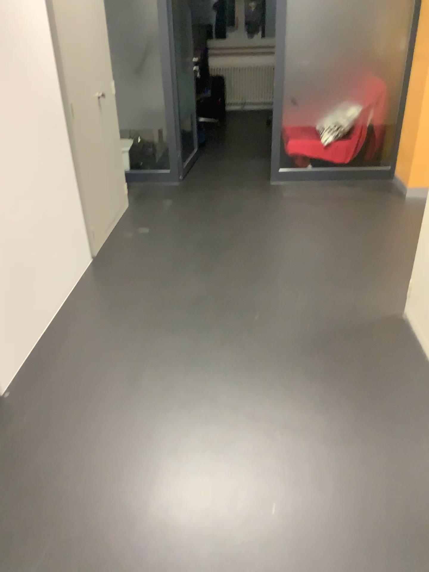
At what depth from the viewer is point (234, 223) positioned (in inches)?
149

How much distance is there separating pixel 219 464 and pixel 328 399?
1.87ft

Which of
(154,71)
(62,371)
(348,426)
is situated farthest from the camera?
(154,71)

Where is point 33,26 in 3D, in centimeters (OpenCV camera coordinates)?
(-90, -126, 235)

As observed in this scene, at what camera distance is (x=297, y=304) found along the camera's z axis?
2.69 m

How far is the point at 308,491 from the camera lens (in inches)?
63.5

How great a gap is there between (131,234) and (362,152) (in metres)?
2.34

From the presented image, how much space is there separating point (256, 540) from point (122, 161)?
3.44 metres

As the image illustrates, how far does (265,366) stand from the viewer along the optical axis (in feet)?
7.25

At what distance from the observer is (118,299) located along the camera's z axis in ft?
9.10

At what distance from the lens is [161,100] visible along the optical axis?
430 cm

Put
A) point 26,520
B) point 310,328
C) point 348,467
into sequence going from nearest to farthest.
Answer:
point 26,520 < point 348,467 < point 310,328

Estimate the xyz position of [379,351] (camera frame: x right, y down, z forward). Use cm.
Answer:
(81, 34, 229)

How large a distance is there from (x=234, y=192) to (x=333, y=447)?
10.2 feet

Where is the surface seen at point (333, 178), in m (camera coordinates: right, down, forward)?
(1.16, -0.98, 4.58)

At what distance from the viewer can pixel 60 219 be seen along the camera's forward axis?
2.69 meters

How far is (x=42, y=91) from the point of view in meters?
2.46

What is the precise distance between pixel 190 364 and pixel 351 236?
6.00ft

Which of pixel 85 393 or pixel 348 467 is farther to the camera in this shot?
pixel 85 393

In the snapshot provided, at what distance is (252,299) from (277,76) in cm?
238

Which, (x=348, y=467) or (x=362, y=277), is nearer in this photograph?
(x=348, y=467)

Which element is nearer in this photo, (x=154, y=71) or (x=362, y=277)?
(x=362, y=277)

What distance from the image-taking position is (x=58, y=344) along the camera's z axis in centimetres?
240
